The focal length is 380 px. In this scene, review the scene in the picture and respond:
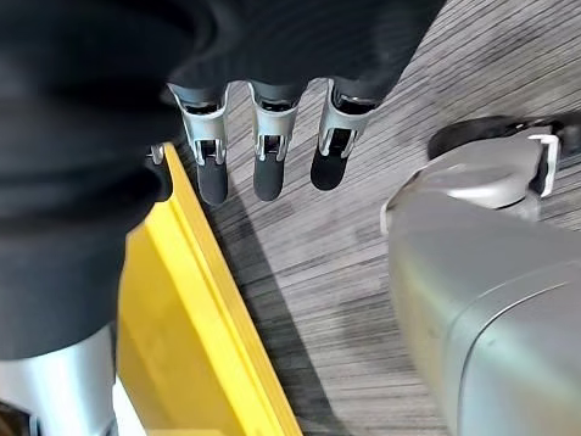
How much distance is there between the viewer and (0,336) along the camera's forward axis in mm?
77

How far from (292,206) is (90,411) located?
622mm

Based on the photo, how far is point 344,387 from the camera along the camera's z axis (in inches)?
29.78

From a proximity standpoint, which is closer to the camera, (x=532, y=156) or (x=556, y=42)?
(x=532, y=156)

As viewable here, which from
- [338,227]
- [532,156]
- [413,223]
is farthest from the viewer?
[338,227]

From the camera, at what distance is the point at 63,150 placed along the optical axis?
0.067m

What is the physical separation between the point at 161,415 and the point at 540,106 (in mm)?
853

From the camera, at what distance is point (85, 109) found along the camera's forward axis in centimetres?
6.6

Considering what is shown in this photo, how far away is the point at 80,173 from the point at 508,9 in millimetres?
588

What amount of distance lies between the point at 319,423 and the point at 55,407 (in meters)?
0.828

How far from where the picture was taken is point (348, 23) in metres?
0.092

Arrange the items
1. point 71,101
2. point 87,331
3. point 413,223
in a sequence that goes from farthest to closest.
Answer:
point 413,223 > point 87,331 > point 71,101

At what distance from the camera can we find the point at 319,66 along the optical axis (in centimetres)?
9.3

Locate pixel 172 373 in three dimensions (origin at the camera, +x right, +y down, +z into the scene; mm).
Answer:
(-233, 306, 712)

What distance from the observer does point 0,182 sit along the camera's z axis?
0.211 feet

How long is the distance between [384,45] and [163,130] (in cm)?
6.1

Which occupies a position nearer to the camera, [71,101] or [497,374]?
[71,101]

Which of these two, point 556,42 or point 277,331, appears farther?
point 277,331

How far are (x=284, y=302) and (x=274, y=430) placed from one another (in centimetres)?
25.1

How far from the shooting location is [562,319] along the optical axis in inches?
4.59

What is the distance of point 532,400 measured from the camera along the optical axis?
0.112 meters

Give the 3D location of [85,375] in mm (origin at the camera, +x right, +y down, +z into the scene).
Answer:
(-55, 42, 94)

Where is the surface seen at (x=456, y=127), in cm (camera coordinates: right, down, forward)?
(22.3, -12.1, 56.5)
